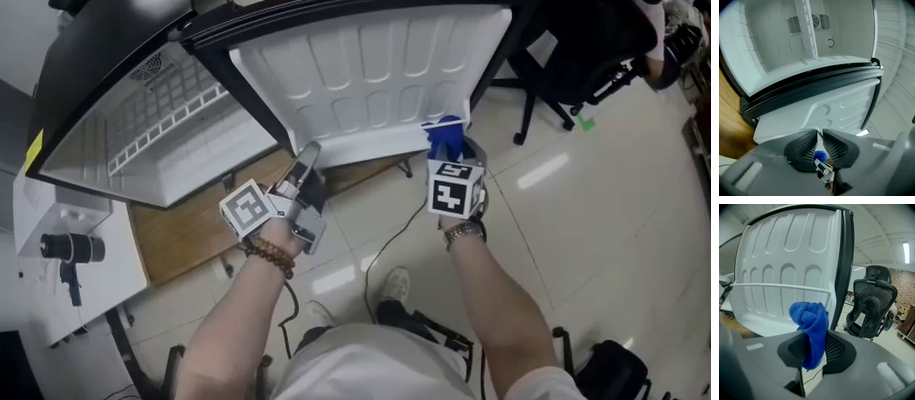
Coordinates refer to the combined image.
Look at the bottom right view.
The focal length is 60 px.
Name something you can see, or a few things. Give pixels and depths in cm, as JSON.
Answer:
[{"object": "blue cloth", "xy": [810, 323], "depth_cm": 8.1}]

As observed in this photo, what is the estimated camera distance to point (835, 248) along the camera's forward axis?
8.7 centimetres

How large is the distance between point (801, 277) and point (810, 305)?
0.068 meters

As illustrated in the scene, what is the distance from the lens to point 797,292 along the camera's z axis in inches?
5.13

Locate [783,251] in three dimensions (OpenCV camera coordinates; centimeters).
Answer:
(-7.7, -11.4, 9.5)

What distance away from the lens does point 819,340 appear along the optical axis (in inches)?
3.33

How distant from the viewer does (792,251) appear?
96mm

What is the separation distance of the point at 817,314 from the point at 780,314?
0.127 metres

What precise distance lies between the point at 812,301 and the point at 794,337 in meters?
0.088

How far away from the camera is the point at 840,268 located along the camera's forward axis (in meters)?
0.097

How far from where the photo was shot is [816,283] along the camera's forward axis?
122 mm

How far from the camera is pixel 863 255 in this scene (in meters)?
1.935

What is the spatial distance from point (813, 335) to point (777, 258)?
0.175 m

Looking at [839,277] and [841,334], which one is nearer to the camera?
[841,334]

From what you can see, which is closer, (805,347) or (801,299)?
(805,347)

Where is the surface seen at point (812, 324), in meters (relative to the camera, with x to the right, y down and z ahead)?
(-0.006, 0.032, 0.081)

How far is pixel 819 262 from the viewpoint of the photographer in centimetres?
10.5
